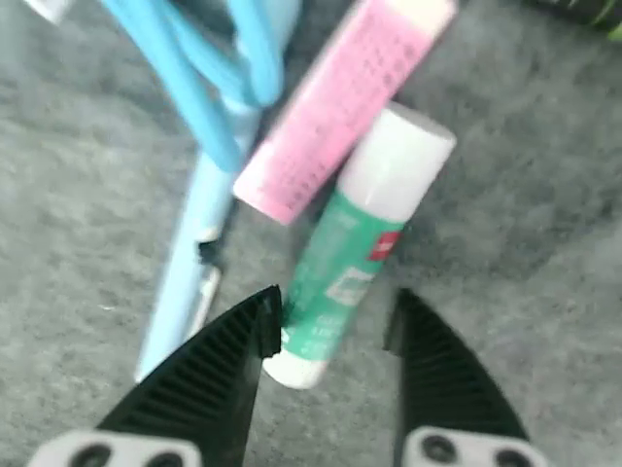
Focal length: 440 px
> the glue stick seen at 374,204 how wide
0.023 meters
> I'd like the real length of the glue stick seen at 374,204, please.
0.096 meters
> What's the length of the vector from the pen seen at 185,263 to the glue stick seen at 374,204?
0.064 meters
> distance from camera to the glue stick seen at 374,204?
0.116 meters
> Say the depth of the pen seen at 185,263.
0.140 meters
